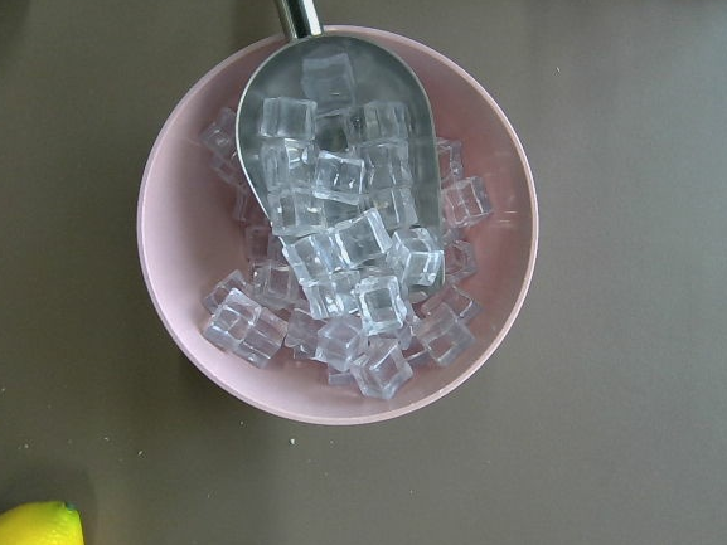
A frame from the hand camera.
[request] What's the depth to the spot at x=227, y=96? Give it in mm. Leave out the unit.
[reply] 307
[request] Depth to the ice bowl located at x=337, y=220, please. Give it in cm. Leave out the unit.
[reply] 29.8
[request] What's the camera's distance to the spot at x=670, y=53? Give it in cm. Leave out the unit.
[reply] 40.3
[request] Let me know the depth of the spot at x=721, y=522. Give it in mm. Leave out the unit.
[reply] 391
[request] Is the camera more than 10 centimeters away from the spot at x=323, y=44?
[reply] Yes.
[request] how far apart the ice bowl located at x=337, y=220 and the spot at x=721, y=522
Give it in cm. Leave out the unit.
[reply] 33.2
